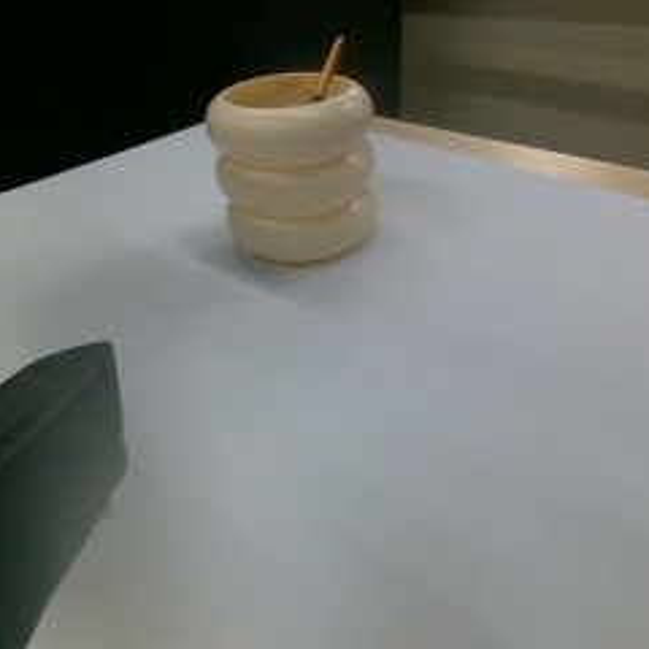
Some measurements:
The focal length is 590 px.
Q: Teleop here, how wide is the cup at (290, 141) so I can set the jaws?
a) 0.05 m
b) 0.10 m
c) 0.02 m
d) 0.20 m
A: b)
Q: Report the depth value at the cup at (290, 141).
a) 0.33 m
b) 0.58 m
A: a)
